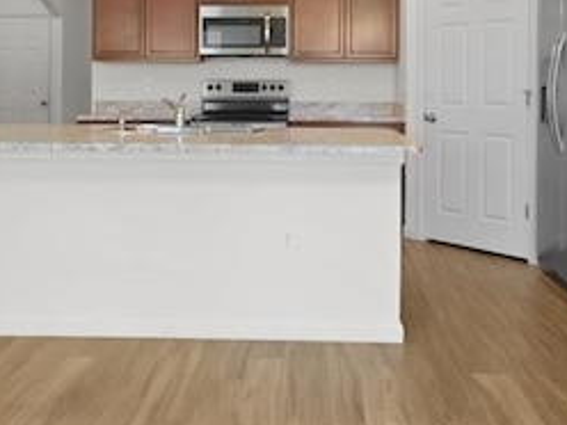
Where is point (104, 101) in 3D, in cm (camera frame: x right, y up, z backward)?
(-158, 100, -628)

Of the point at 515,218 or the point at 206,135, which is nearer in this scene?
the point at 206,135

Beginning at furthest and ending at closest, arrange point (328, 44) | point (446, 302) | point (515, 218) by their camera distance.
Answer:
1. point (328, 44)
2. point (515, 218)
3. point (446, 302)

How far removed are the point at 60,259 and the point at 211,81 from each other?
3.10 meters

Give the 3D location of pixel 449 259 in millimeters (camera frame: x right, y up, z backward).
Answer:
(1126, -300, -4862)

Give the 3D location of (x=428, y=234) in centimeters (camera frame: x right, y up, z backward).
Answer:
(110, -15, -538)

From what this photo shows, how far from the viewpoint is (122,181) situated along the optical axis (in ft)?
10.9

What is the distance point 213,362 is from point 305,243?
659 millimetres

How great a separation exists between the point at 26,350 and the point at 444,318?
198 cm

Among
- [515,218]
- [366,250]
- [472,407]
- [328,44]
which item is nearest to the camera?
[472,407]

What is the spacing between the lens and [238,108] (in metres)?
6.07

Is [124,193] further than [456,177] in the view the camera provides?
No

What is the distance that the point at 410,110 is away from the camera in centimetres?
533

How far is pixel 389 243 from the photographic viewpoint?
3287 millimetres

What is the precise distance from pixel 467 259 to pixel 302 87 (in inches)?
85.2

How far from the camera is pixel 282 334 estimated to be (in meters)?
3.38

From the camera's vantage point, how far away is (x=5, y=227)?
3.40 metres

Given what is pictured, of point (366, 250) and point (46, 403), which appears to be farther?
point (366, 250)

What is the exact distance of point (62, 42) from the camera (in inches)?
319

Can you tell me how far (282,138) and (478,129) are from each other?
2.19 meters

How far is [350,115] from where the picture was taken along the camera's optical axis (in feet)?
19.9

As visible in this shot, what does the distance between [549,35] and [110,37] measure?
3.55 m

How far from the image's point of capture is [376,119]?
5919 mm
